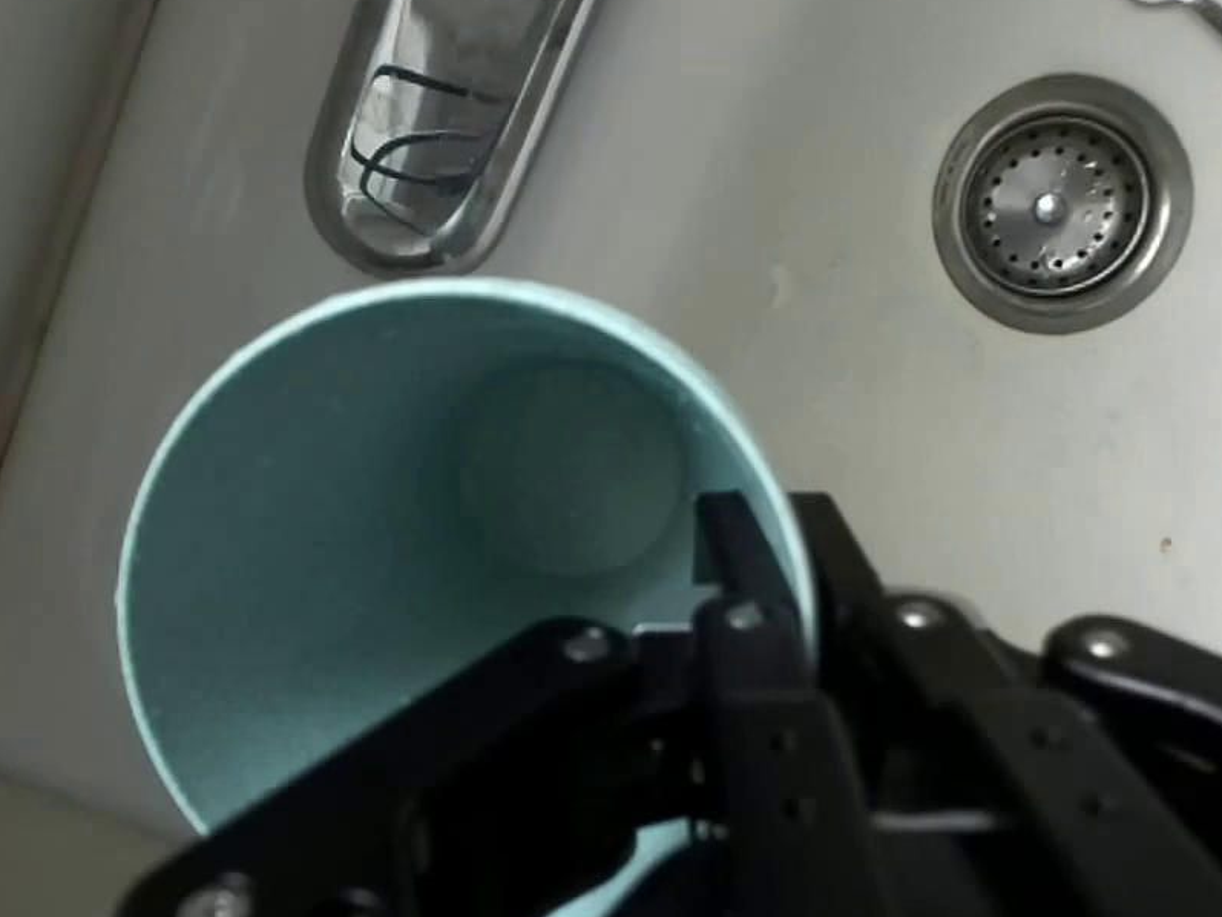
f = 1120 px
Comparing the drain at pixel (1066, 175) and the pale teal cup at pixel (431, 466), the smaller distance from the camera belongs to the pale teal cup.
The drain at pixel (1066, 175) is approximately eleven centimetres in width.
